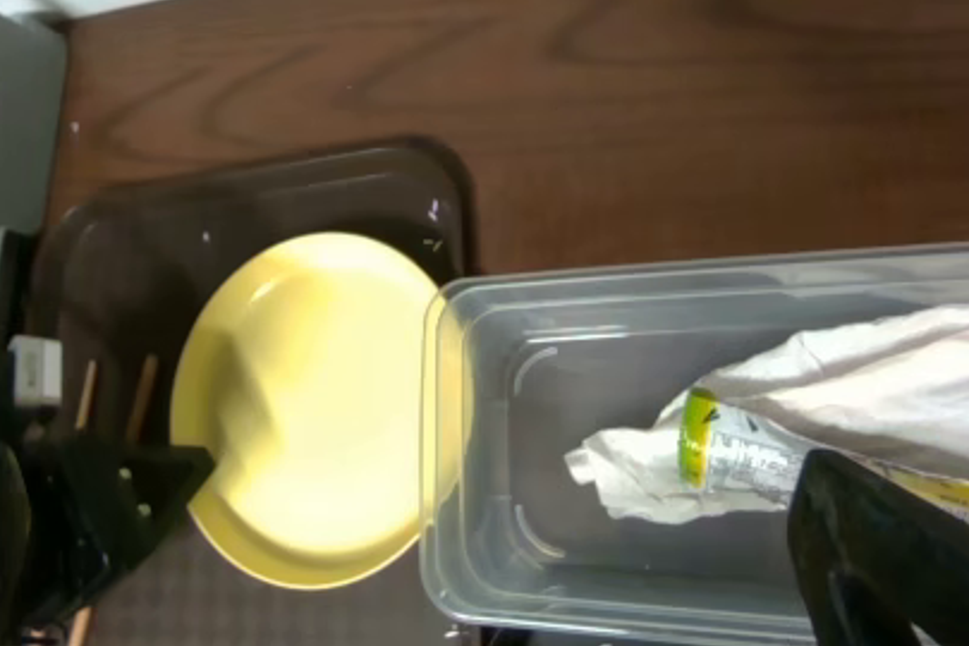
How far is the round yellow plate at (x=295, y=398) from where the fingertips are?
14.1in.
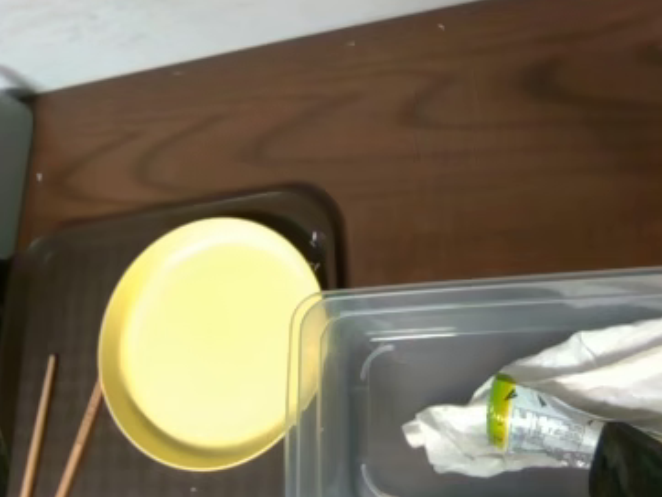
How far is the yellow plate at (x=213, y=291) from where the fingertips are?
14.7in.
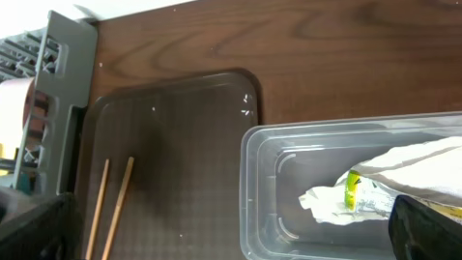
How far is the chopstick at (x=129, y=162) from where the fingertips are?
16.5in.
